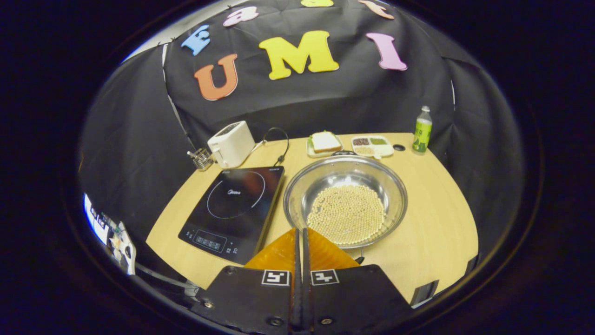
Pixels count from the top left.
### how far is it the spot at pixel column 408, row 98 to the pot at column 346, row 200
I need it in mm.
738 mm

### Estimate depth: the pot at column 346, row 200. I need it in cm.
35.8 cm

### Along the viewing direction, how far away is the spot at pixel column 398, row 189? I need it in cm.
29.1 cm

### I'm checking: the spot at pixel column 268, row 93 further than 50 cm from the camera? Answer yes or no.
Yes

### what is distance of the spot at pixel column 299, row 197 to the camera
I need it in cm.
36.5 cm

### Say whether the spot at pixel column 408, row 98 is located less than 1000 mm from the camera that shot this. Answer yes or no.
Yes

